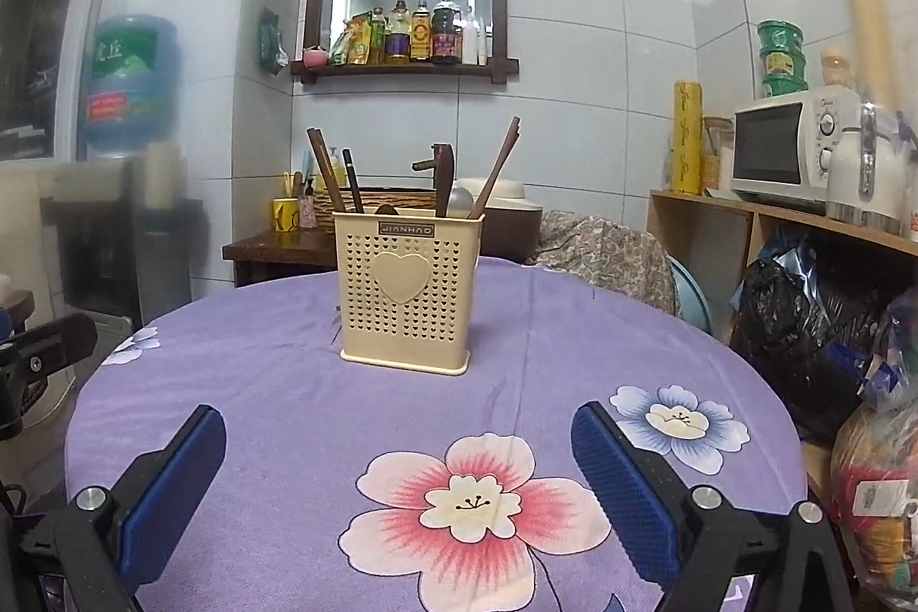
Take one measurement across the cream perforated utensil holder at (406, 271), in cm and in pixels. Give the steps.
Actual size ≈ 13.0 cm
Edges: (339, 282), (471, 296)
Apparent size = √((471 − 339)² + (296 − 282)²) = 133 px
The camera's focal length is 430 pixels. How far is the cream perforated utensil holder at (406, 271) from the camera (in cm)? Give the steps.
Distance = focal length × actual size / apparent size = 430 × 13.0 / 133 = 42.0 cm
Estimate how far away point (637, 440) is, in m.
0.298
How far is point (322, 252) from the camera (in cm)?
106.0
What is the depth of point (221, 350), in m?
0.448
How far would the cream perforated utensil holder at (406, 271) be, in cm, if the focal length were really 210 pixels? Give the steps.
Distance = focal length × actual size / apparent size = 210 × 13.0 / 133 = 20.5 cm
